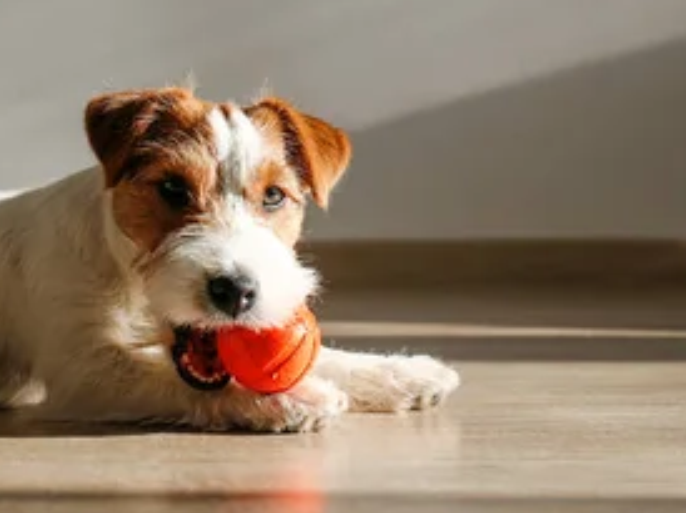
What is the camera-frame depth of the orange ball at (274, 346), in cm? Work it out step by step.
Edge pixels: (219, 362), (321, 334)
Real size across the view: about 13.2 cm
Size in pixels = sqrt((321 - 219)^2 + (362 - 334)^2) = 106 px
Focal length: about 2060 px
Distance from the camera = focal length * real size / size in pixels = 2060 * 13.2 / 106 = 256.5 cm
